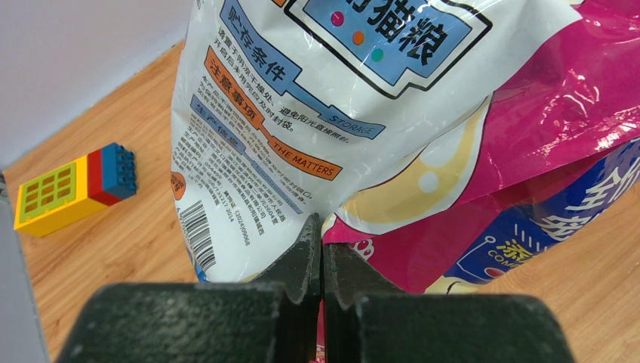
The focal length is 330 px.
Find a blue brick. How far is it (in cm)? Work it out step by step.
Position in the image: (118, 178)
Opposite edges: (117, 143), (120, 198)
Span in the image = √((120 - 117)² + (198 - 143)²) = 55 px
Actual span ≈ 6.8 cm
Depth = focal length × actual span / span in the image = 330 × 6.8 / 55 = 40.8 cm
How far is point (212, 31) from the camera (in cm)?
11.5
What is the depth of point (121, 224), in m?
0.388
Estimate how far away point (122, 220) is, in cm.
39.0
